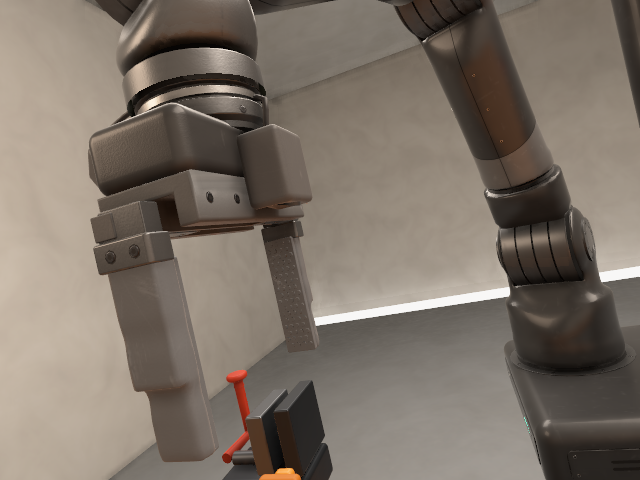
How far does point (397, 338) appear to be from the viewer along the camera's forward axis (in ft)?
12.361

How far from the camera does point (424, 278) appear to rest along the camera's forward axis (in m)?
5.153

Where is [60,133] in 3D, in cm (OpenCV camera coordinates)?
(-163.7, -67.2, 248.8)

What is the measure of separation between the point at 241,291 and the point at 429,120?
313.6 centimetres

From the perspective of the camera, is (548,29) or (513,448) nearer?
(513,448)

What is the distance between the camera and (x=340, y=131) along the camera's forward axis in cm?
535.9

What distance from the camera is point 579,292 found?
579 millimetres

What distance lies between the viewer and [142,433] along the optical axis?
2.582 meters

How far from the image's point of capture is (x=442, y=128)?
4.946 metres

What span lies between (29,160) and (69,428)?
151.9cm

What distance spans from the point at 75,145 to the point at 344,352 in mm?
2725

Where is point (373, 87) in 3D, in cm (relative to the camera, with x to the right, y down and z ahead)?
(70.2, -200.1, 517.6)

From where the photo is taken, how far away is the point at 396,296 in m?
5.286

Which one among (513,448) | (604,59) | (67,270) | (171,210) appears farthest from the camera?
(604,59)

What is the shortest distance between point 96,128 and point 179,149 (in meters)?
3.113

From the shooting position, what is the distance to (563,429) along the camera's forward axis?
1.496 feet

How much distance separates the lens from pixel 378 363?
3.203m

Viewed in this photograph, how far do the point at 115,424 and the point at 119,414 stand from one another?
5.9cm

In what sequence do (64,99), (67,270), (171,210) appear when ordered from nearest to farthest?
(171,210) < (67,270) < (64,99)

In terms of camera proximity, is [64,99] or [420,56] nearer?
[64,99]

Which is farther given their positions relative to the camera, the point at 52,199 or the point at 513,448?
the point at 52,199

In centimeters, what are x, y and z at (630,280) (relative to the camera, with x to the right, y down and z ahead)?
(308.9, 40.3, 392.4)

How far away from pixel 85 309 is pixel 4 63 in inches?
58.36
